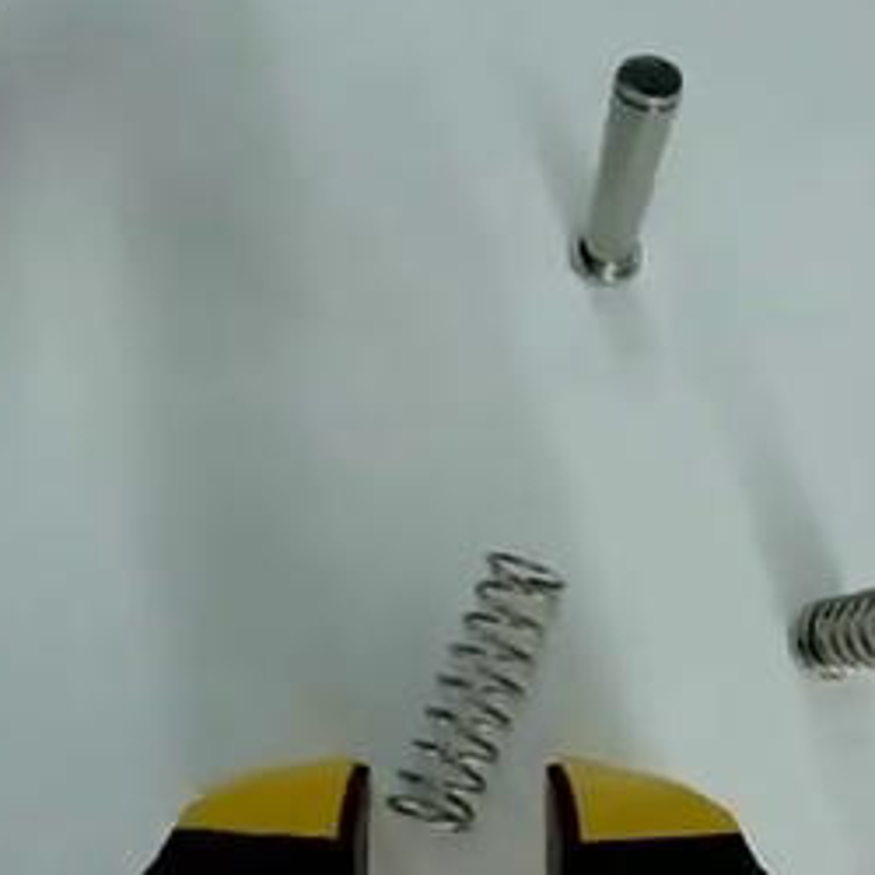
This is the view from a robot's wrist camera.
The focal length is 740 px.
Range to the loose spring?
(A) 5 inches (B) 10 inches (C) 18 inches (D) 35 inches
A
